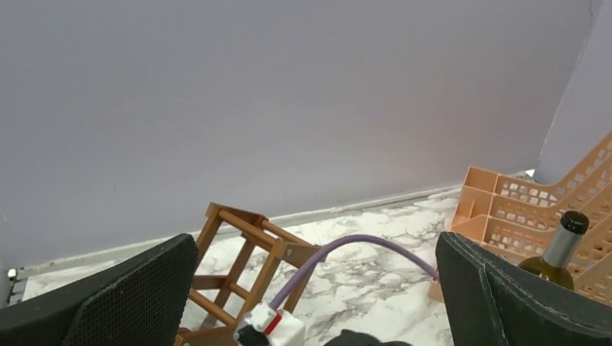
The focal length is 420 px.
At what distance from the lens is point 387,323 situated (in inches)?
26.61

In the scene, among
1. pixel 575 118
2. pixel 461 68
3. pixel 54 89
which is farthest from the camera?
pixel 575 118

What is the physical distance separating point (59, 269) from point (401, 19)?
2.457 ft

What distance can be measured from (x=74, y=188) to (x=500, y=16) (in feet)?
2.708

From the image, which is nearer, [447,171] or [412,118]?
[412,118]

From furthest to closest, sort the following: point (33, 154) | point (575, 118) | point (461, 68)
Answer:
point (575, 118) > point (461, 68) > point (33, 154)

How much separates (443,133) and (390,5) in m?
0.319

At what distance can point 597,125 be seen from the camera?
0.890 meters

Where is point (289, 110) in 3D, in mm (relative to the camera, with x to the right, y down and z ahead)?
(-27, -111, 767)

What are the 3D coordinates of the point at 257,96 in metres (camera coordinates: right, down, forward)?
(-0.081, -0.129, 0.735)

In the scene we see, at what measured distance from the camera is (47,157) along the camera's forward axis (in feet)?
2.262

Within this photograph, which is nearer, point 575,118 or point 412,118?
point 412,118

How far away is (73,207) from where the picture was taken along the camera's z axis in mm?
749

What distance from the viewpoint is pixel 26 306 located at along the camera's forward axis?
0.281 ft

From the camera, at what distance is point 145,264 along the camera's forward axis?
0.111m

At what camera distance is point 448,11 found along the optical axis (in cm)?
74.7

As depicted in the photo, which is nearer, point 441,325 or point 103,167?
point 441,325

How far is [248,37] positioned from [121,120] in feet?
0.788

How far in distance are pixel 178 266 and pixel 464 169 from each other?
3.143 ft

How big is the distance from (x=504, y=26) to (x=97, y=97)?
2.404 ft

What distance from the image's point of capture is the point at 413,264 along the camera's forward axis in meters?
0.783

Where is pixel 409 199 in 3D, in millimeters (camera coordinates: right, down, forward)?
(238, 60, 949)

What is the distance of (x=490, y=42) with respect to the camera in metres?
0.810
